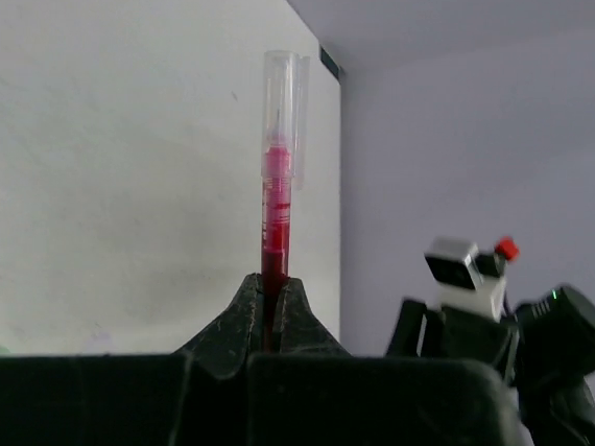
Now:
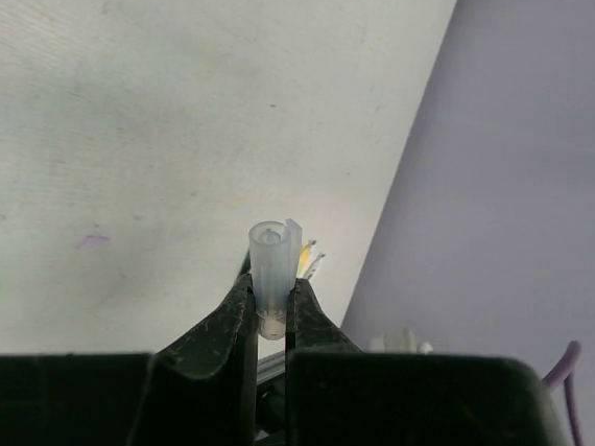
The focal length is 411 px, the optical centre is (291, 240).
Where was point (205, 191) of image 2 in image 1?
[180, 279]
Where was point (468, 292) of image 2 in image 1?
hidden
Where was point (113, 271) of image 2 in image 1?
hidden
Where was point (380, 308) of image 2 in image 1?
hidden
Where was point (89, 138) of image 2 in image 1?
[79, 250]
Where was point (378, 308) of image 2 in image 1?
hidden
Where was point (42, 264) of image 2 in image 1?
hidden
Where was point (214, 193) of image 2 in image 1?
[188, 279]
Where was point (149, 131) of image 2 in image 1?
[125, 235]
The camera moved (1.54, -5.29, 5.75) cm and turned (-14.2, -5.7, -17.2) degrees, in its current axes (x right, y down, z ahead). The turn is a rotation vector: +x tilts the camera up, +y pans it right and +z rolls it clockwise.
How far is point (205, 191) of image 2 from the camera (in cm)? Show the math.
Same point in image 1: (180, 279)
Lens distortion: small
Without the rotation = (180, 279) rotated by (14.2, 5.7, 17.2) degrees = (230, 150)
Disparity in y = 150 − 191 = -41 px
Pixels from centre = 150 − 240 = -90 px
Depth = (focal length × move down − pixels from centre × move ahead) ÷ disparity = (411 × (-5.29) − (-90) × 5.75) ÷ (-41) = (-2174.19 − (-517.5)) ÷ (-41) = -1656.69 ÷ (-41) = 40.4 cm
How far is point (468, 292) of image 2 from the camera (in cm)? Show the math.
Same point in image 1: hidden, so can't triangulate
Depth ≈ 75.4 cm
